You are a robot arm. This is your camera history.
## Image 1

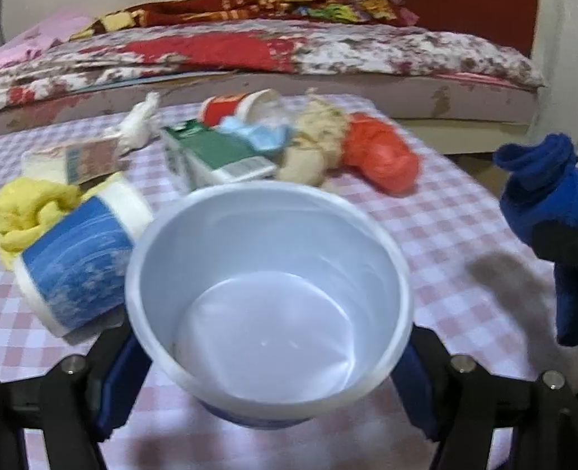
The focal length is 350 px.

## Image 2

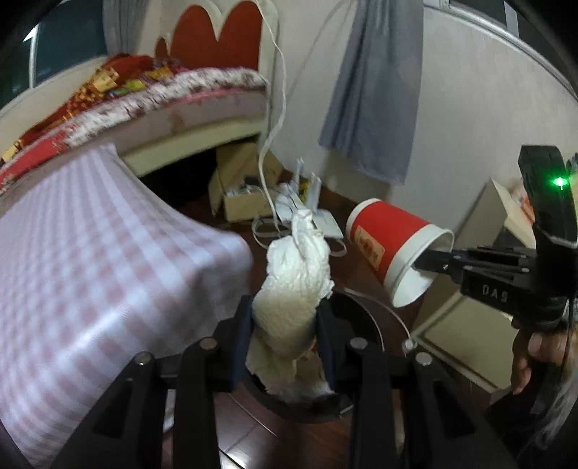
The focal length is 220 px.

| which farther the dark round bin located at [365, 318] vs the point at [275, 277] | the dark round bin located at [365, 318] |
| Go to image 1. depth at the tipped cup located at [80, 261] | 15 centimeters |
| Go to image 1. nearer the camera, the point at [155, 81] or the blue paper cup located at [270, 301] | the blue paper cup located at [270, 301] |
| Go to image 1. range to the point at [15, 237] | 18 centimeters |
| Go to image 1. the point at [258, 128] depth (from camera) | 26 centimeters |
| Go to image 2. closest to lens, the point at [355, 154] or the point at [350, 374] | the point at [350, 374] |
